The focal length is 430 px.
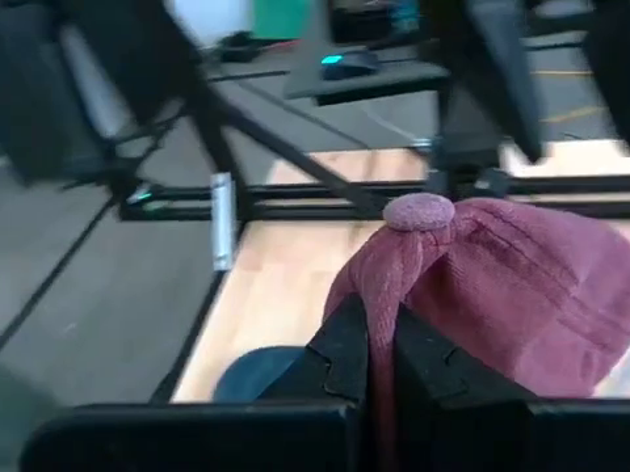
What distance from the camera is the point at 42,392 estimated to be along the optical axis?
0.987m

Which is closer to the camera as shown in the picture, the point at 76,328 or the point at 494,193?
the point at 494,193

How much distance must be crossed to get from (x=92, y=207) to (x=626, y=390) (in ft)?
9.130

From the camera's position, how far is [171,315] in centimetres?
187.6

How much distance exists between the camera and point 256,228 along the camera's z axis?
0.743 m

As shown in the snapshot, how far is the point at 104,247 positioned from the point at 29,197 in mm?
1001

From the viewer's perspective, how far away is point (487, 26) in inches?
6.02

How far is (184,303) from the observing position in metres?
1.906

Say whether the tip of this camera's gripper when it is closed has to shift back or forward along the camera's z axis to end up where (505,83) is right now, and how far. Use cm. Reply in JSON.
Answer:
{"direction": "forward", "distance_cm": 4.4}

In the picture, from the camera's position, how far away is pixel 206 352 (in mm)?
593

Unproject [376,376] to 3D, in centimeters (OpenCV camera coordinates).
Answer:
(1.2, 2.7, 7.9)

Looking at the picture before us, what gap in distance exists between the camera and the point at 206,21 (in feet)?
11.433

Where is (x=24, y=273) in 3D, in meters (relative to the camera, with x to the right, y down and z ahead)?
(-1.554, 0.200, 2.324)

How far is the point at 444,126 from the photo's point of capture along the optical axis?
554mm

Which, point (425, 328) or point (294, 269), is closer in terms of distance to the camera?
point (425, 328)

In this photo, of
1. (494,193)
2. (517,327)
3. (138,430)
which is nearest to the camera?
(138,430)

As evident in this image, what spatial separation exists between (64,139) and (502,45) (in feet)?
2.435

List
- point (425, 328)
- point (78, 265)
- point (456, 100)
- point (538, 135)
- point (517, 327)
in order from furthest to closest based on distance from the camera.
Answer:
1. point (78, 265)
2. point (456, 100)
3. point (538, 135)
4. point (517, 327)
5. point (425, 328)

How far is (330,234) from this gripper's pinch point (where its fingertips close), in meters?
0.586

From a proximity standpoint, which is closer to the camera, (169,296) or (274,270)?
(274,270)

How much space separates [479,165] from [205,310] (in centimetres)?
44.8

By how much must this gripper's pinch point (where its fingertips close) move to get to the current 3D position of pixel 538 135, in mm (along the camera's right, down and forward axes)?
(66, -55, 42)

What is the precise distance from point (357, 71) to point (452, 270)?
87.5 centimetres

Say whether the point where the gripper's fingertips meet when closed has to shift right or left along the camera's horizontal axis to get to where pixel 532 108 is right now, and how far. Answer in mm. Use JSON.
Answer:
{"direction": "right", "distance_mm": 63}

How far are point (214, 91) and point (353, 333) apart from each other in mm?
567

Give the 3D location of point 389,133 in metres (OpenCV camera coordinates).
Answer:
(0.406, -0.561, 2.298)

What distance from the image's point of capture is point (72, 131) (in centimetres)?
70.9
